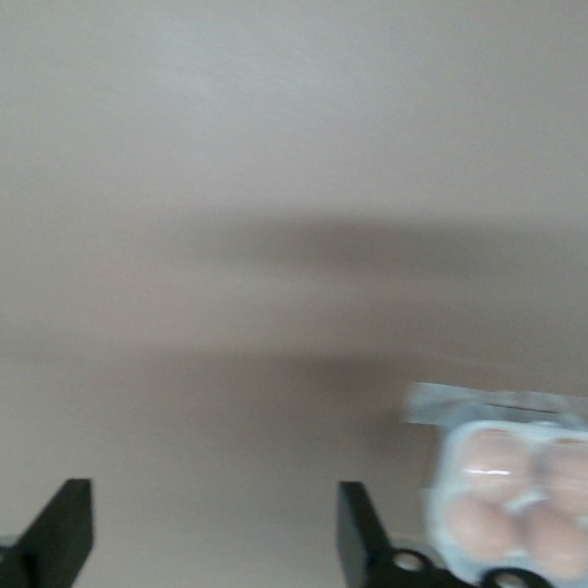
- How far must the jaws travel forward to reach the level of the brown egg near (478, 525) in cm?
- 16 centimetres along the approach axis.
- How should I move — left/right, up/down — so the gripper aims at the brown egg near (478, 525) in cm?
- Translate 16 centimetres right and 9 centimetres down.
